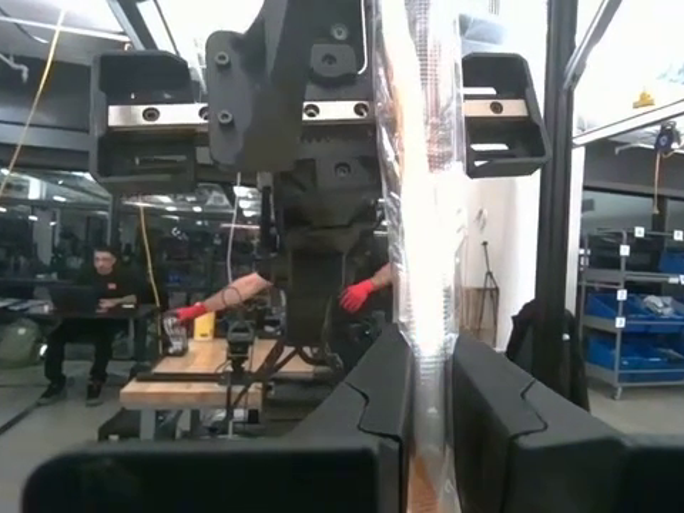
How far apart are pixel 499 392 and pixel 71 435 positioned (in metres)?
3.991

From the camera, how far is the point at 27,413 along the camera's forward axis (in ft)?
12.263

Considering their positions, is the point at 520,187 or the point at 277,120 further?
the point at 520,187

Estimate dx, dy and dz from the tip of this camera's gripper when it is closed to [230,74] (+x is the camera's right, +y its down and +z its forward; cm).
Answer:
(-6.1, -8.7, 6.6)

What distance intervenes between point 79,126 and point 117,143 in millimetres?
5014

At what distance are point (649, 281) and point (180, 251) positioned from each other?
482.4 cm

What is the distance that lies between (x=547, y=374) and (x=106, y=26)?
4381 mm

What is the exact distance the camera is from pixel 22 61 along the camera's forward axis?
4424mm

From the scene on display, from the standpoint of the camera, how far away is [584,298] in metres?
4.828

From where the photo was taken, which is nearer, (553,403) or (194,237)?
(553,403)

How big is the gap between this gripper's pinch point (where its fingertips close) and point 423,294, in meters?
0.020

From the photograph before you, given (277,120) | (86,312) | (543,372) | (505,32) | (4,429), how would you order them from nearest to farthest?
(277,120) → (543,372) → (505,32) → (4,429) → (86,312)

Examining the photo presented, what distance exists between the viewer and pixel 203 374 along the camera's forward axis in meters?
1.981

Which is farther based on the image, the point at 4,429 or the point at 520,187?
the point at 520,187

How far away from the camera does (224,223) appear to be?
15.599 feet

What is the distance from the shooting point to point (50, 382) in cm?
416.6

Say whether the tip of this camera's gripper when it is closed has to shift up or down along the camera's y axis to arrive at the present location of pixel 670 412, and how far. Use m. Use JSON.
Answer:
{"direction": "down", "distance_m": 1.384}

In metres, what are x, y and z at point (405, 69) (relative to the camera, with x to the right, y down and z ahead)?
(0.014, -0.039, 0.097)

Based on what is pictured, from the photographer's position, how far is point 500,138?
207mm

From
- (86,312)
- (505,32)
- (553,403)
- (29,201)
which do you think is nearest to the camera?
(553,403)

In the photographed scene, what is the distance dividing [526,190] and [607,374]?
6.819 ft

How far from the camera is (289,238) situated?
0.838 ft

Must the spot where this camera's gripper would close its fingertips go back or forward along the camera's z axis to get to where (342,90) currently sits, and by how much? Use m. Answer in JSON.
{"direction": "forward", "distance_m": 0.095}

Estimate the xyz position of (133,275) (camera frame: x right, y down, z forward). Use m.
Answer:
(-1.893, 0.178, 4.402)

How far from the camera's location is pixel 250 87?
0.172 m

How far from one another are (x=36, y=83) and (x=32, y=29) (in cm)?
64.0

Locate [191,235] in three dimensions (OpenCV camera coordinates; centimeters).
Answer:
(-144.8, -19.9, 465.2)
